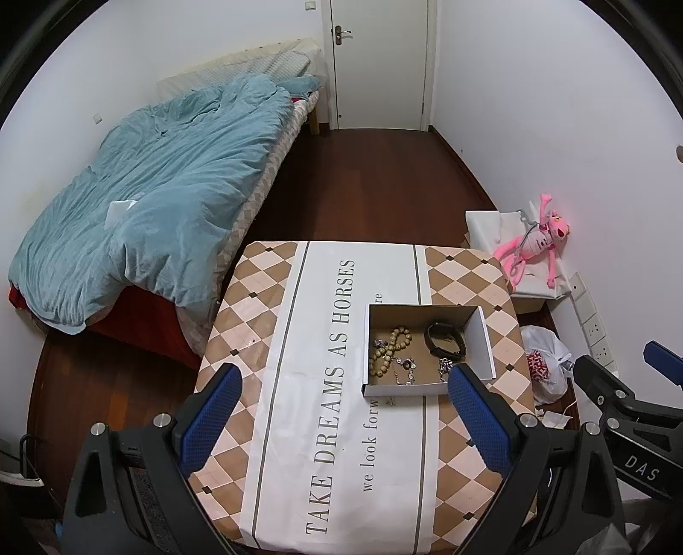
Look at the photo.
Pixel (159, 133) and the bench seen at (299, 384): distance, in cm? Straight line: 178.9 cm.
distance camera the bench seen at (299, 384)
Give it in cm. 37.3 cm from the camera.
I need the actual distance from pixel (140, 286) to pixel (189, 420), not the on-screen one. Give it in cm. About 48.5 cm.
